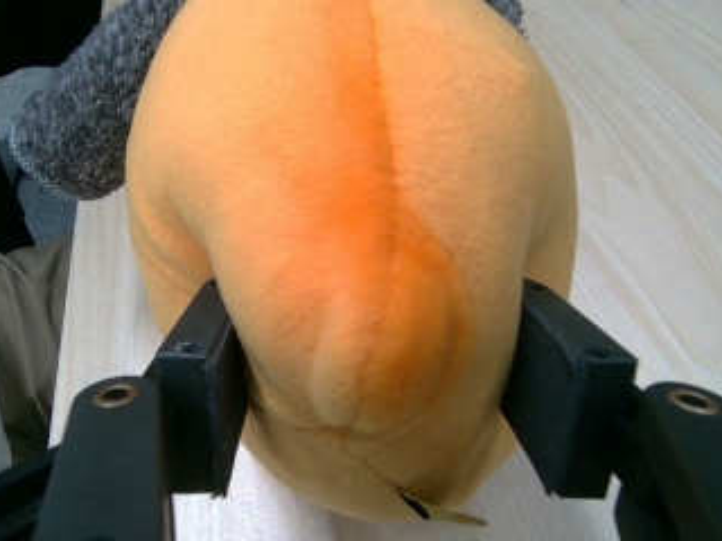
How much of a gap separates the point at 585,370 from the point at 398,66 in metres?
0.050

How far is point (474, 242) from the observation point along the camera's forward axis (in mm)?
71

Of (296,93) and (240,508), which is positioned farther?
(240,508)

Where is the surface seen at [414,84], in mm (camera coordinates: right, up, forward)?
(7, 25, 68)

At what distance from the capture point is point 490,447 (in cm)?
9.4

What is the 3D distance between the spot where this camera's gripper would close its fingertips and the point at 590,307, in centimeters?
12.2

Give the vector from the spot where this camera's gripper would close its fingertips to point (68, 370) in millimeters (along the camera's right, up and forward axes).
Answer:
(-113, -32, 68)

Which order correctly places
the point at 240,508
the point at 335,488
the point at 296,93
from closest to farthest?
the point at 296,93, the point at 335,488, the point at 240,508

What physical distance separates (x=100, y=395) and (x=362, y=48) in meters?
0.059

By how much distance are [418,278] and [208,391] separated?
0.034 meters

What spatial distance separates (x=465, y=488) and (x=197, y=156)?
77mm

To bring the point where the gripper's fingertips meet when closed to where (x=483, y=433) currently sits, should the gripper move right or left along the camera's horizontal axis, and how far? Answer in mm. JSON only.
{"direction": "right", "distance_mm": 22}

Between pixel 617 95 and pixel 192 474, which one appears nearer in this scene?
pixel 192 474

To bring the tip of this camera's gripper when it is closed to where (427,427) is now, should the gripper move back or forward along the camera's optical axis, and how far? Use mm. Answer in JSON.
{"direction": "back", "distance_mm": 33}

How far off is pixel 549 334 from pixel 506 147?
30 millimetres

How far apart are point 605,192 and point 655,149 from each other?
42 millimetres

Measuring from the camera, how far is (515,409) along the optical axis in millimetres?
88

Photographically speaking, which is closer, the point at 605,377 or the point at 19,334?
the point at 605,377

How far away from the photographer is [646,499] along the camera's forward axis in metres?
0.067

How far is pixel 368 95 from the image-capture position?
2.65 inches

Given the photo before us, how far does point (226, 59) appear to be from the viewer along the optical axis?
0.069 metres

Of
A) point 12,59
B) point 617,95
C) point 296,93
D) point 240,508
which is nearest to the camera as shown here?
point 296,93

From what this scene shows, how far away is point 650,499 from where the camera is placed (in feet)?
0.219

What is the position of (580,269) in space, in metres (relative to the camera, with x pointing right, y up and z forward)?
(0.089, 0.000, 0.207)

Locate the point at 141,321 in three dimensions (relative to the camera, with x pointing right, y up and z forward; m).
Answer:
(-0.090, -0.021, 0.194)

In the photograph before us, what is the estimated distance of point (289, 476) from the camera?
0.304ft

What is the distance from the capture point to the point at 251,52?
0.222 feet
